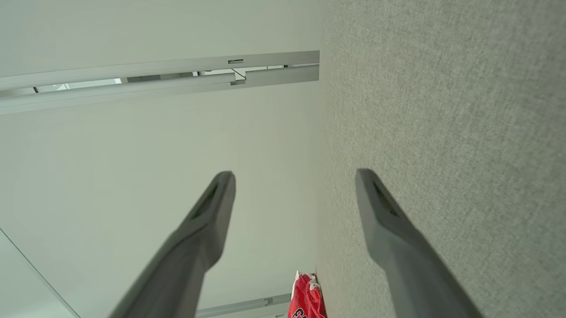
As far as I can tell, the point at (75,295) is 109.3 cm from the camera.
The camera's distance to the point at (286,199) comes out to 96.9 cm.
The real-world distance between the point at (52,132) and the point at (75,295) is approximately 71.4 cm.
The point at (35,33) lies at a distance from the point at (505,283) of about 84.3 cm.
The range from the camera to the point at (35,33) is 60.2 cm.
The z-distance from the camera to the point at (505,283) is 13.7 cm.
